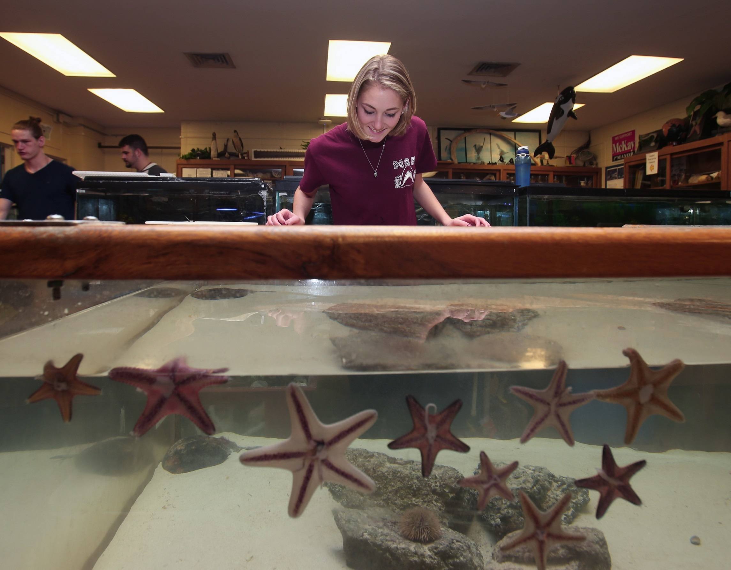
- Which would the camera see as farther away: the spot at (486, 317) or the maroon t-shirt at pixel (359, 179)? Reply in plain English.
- Between the spot at (486, 317) and the maroon t-shirt at pixel (359, 179), the object deeper in the scene is the maroon t-shirt at pixel (359, 179).
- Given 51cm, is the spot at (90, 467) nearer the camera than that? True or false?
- False
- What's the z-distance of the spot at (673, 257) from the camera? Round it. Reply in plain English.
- Judging by eye, the spot at (673, 257) is 99cm from the camera.
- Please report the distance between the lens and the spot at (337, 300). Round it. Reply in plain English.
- The distance between the lens and the spot at (337, 300) is 113cm.
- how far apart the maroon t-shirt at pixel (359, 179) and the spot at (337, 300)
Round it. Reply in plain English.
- Straight-line distance, the maroon t-shirt at pixel (359, 179) to the spot at (337, 300): 88cm.
